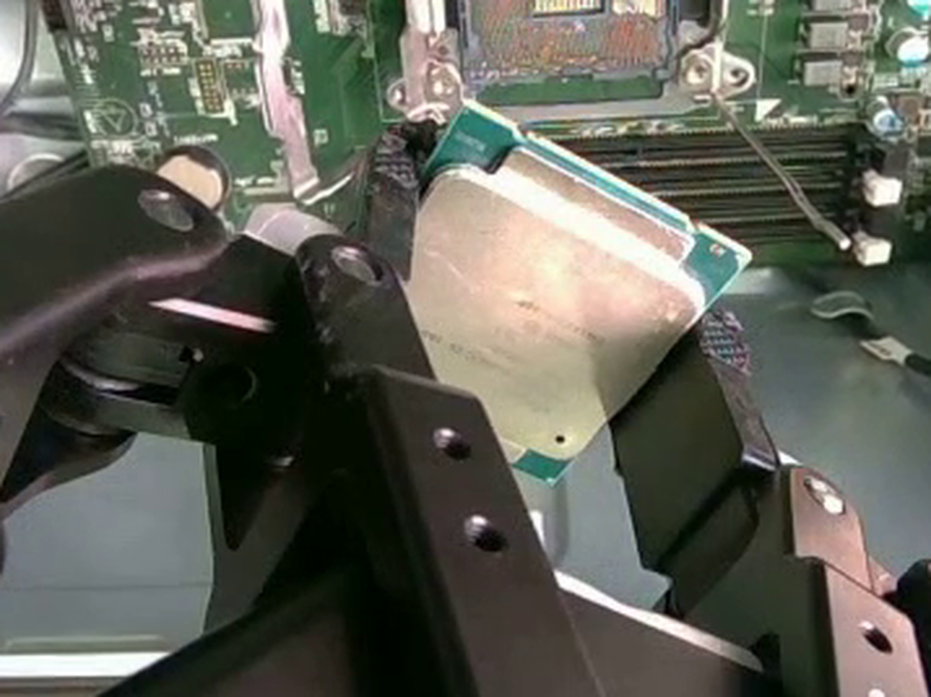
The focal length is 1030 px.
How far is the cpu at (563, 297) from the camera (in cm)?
14.8
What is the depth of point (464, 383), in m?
0.15
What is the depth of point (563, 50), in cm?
28.2
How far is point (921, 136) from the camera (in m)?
0.30
